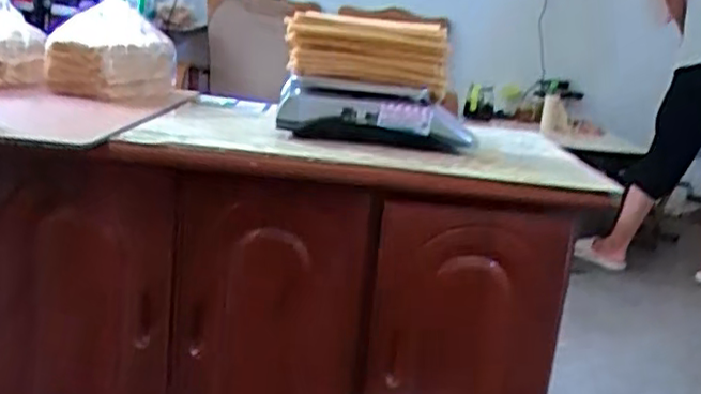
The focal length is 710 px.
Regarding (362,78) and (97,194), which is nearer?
(97,194)

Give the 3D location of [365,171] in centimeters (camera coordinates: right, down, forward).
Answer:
(2.3, -3.8, 107.6)

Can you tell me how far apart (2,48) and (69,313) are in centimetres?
52.5

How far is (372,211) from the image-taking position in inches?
44.89

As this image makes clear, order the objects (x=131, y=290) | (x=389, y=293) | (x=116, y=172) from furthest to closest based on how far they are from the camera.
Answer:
(x=389, y=293) > (x=131, y=290) > (x=116, y=172)

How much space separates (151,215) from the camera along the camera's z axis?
3.482 feet

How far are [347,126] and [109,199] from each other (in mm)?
403

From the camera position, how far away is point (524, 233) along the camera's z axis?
1.108 meters

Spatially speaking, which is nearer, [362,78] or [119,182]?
[119,182]

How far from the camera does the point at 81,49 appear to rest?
4.042ft

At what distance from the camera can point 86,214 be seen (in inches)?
41.82

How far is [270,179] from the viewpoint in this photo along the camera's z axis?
42.06 inches

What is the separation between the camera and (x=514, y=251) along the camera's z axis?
113.3 cm

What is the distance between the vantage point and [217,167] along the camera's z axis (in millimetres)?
1041

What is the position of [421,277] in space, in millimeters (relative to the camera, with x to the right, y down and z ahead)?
(121, 138, 1208)

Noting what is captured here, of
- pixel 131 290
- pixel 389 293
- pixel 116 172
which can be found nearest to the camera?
pixel 116 172

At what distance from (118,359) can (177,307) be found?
13.0cm

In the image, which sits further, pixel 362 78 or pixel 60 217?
pixel 362 78

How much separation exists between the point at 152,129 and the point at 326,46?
0.317 m

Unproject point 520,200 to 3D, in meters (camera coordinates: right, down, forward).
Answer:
(0.255, 0.006, 1.054)

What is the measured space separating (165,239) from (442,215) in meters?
0.432

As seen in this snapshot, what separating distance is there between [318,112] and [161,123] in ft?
0.888

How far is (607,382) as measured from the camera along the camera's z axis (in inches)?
78.53
